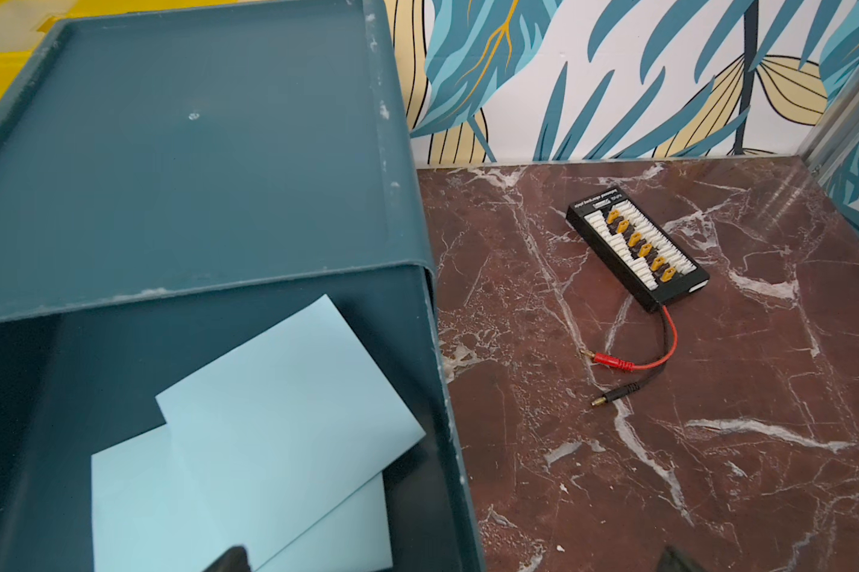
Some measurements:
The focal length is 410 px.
Operator: If this photo were printed as a transparency, would the black connector board at <656, 269> appear on the left or right when viewed face-up?
Robot: right
Operator: Suppose the blue sticky note at <290, 419> gets nudged to the right in the picture; would it end up more centred?
Robot: yes
Operator: Swinging the camera to the right, is the blue sticky note at <290, 419> lost from view earlier or later than the middle of the current shot?
Robot: earlier
